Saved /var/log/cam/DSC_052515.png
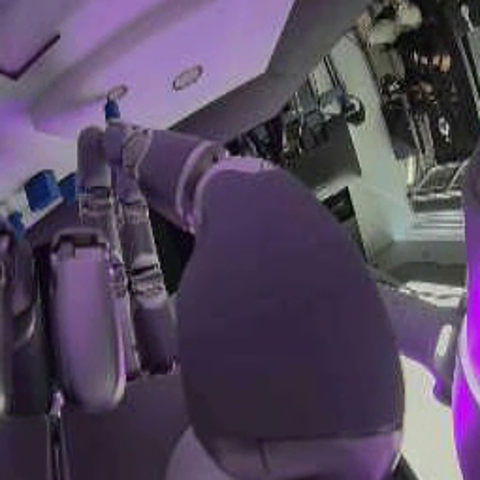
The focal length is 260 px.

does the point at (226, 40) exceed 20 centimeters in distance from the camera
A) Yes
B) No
B) No
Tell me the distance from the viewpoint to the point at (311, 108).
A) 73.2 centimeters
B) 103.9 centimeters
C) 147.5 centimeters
C) 147.5 centimeters
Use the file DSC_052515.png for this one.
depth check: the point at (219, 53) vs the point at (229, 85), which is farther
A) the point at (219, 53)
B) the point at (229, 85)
B) the point at (229, 85)
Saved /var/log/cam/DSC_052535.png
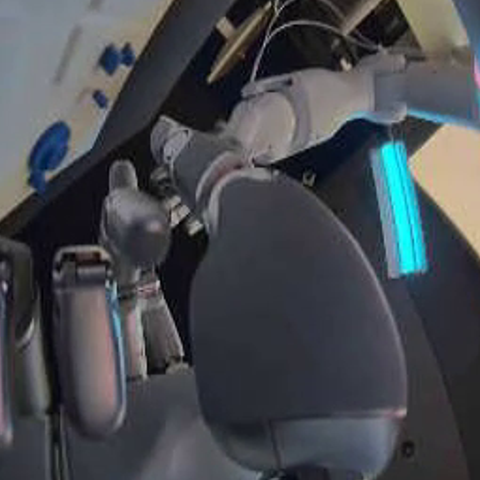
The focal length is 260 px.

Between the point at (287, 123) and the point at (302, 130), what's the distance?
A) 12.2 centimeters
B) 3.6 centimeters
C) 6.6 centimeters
B) 3.6 centimeters
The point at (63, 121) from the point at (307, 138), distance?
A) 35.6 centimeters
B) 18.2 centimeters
A) 35.6 centimeters
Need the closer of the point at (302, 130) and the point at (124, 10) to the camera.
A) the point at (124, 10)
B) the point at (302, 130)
A) the point at (124, 10)
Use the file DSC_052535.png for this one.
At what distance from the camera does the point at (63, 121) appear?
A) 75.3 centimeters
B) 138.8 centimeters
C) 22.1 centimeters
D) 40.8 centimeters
C) 22.1 centimeters
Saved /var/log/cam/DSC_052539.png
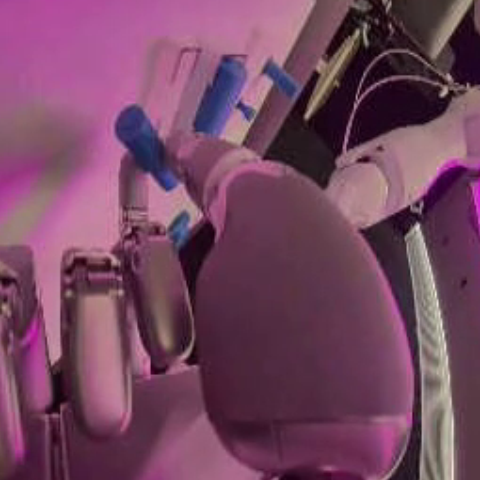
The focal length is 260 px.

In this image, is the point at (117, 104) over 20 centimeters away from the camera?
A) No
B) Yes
A) No
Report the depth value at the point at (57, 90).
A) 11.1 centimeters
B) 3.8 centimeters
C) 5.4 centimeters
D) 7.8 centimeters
D) 7.8 centimeters
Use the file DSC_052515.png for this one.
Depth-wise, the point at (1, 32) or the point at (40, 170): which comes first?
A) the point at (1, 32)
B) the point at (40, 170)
A) the point at (1, 32)
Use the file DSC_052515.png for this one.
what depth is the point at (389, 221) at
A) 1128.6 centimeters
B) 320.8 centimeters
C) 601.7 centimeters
B) 320.8 centimeters
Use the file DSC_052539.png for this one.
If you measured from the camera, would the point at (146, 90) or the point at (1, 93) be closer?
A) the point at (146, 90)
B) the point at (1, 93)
B) the point at (1, 93)
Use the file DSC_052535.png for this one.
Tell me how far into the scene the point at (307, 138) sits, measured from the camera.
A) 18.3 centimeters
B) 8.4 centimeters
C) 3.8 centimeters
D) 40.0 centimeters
D) 40.0 centimeters
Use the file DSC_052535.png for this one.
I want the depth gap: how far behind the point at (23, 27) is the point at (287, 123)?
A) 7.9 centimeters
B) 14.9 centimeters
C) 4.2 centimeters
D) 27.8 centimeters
D) 27.8 centimeters
